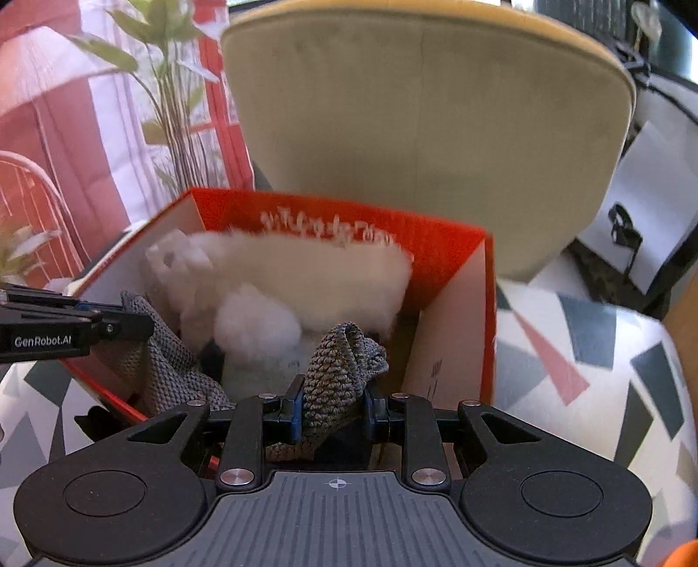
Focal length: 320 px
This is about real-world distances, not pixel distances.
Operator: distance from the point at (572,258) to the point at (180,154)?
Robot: Roughly 1534 millimeters.
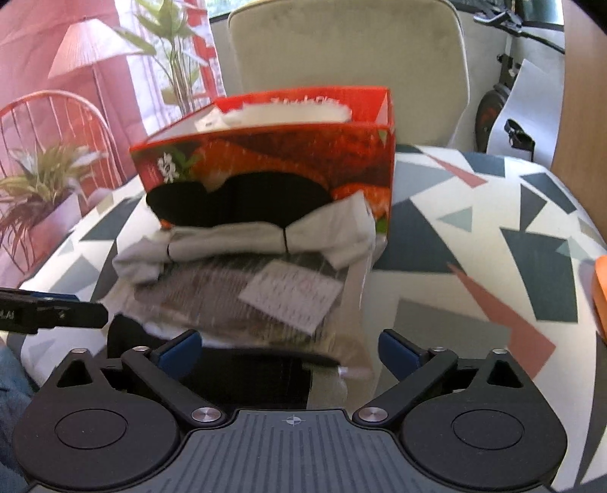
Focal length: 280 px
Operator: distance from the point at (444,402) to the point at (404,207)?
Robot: Roughly 318 millimeters.
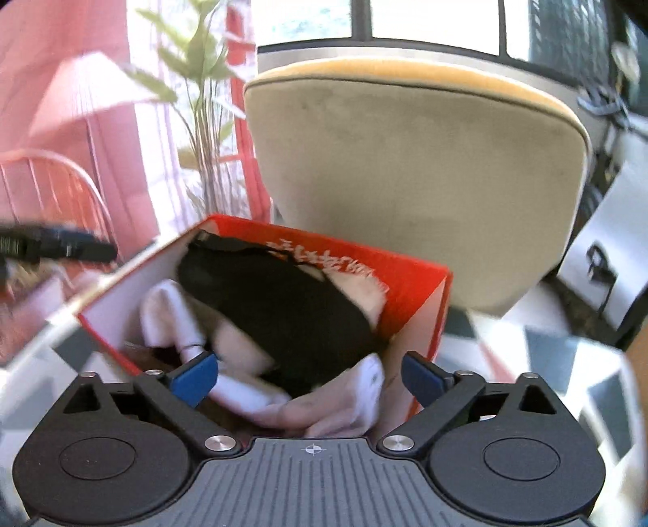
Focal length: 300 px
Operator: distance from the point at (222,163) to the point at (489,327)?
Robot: Roughly 697 millimeters.
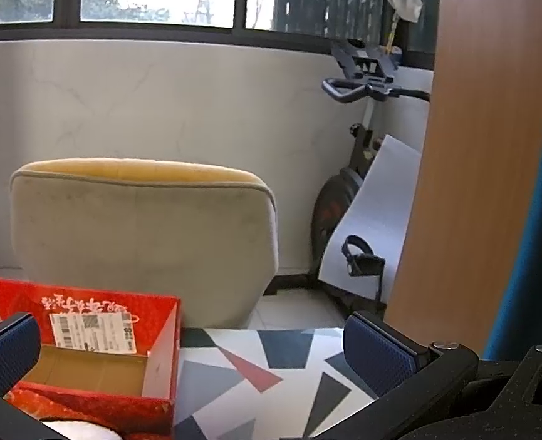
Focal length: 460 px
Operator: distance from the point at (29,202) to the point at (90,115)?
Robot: Roughly 1231 millimeters.
